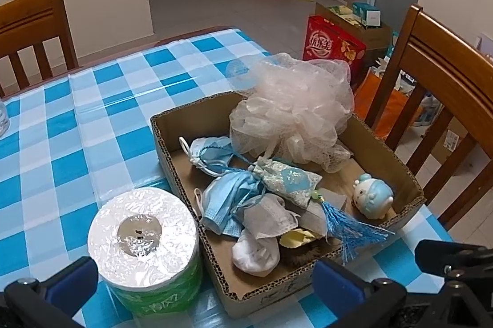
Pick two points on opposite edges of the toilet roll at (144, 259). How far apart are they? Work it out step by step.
True size ≈ 11.9 cm
Endpoints: (137, 189), (151, 314)
Apparent size = √((151 - 137)² + (314 - 189)²) = 126 px
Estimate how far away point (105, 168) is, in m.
0.456
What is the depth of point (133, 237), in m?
0.276
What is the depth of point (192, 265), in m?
0.271
